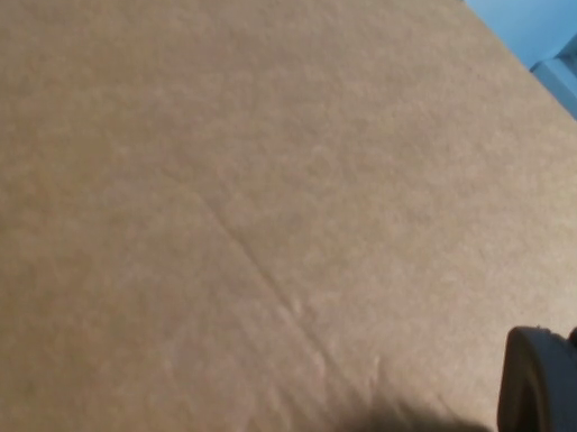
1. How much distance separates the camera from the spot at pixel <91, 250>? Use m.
Somewhere near 0.100 m.
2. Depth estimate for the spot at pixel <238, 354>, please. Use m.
The camera is 0.101 m from the spot at pixel <238, 354>.
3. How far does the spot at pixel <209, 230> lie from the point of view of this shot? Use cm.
11.3 cm from the camera.
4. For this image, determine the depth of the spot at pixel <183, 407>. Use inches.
I'd say 3.6 in.
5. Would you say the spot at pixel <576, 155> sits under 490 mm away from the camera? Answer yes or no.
yes
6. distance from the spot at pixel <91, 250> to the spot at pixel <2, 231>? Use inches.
Estimated: 0.5 in.
